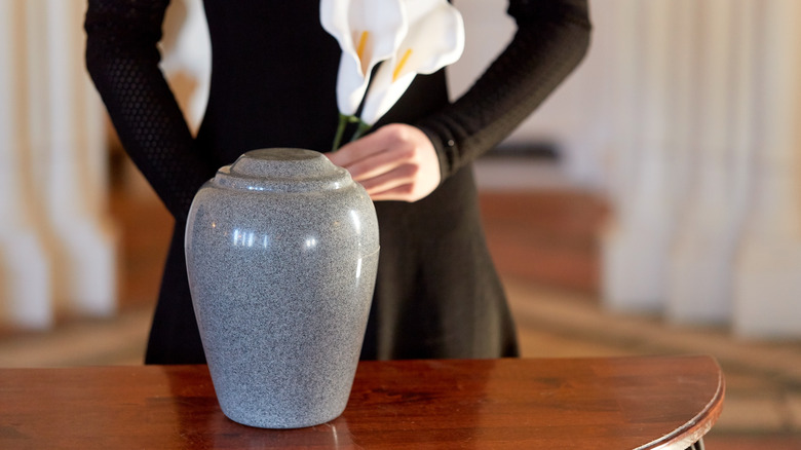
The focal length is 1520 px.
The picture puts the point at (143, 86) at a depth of 1.7 meters.
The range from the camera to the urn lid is 1.4 meters.
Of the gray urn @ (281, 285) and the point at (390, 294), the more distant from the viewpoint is the point at (390, 294).
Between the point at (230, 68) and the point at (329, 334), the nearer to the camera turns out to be the point at (329, 334).
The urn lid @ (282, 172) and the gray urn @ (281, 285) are 0.1 meters apart.
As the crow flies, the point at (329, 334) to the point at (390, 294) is 0.4 meters.
